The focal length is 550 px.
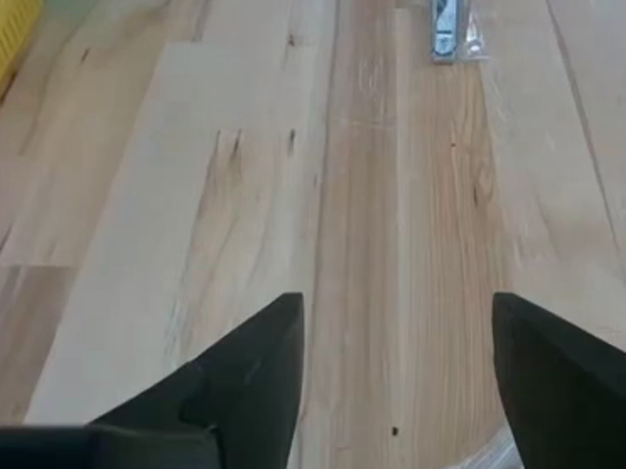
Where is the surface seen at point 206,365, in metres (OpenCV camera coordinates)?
(-0.014, 0.017, 0.074)

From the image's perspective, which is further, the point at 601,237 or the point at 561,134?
the point at 561,134

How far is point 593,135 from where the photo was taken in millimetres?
243

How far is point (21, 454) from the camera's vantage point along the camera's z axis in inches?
1.40

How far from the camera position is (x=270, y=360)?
76 millimetres

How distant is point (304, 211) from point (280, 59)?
0.346 feet

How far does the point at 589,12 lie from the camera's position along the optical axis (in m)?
0.294

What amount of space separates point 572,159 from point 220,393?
0.721 feet

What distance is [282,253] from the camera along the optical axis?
0.743ft

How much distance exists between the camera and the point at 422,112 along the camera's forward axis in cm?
26.4

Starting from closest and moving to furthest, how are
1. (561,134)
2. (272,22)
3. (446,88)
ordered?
(561,134)
(446,88)
(272,22)

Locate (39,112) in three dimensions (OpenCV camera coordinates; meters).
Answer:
(-0.141, -0.064, 0.292)

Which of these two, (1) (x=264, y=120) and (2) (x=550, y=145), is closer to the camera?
(2) (x=550, y=145)

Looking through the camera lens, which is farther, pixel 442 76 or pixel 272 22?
pixel 272 22

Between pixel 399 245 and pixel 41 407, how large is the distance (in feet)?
0.473

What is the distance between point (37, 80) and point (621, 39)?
31.9 cm

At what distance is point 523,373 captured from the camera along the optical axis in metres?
0.088

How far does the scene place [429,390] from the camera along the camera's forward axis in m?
0.188

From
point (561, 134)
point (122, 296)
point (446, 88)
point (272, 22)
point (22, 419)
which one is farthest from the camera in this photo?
point (272, 22)

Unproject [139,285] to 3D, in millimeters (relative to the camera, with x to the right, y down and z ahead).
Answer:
(-69, 20, 225)

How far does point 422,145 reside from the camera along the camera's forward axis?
0.825 feet

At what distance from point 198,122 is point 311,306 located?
120 mm

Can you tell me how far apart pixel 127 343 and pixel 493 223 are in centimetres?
15.2
